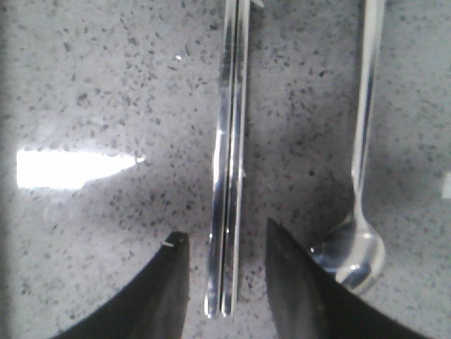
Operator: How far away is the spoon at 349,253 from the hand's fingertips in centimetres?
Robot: 7.1 centimeters.
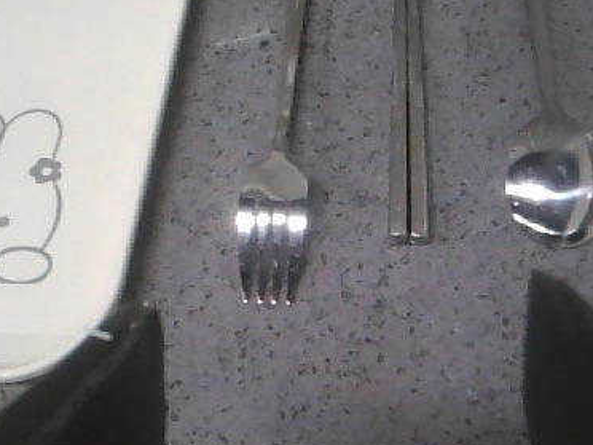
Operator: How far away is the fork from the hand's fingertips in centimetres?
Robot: 16.1 centimeters.
